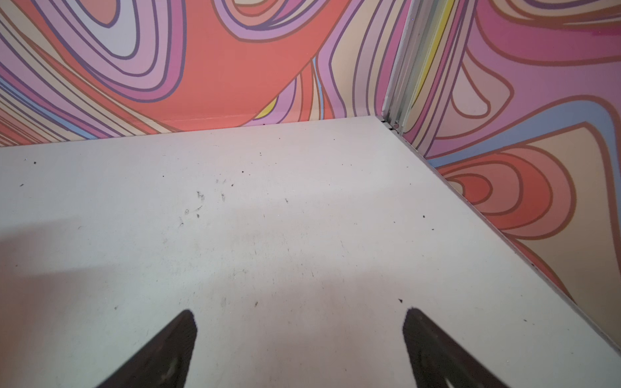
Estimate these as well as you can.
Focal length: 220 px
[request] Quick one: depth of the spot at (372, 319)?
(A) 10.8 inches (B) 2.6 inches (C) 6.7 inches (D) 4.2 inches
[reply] C
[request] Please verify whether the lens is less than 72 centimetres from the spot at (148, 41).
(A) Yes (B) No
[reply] A
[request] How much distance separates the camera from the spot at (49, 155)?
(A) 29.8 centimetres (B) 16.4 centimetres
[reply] A
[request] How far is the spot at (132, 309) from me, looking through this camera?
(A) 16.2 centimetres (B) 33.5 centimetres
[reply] A
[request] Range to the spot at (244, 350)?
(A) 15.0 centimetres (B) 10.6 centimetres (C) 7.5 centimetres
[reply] A
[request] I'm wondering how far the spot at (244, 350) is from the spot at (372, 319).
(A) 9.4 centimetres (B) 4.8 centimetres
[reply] A
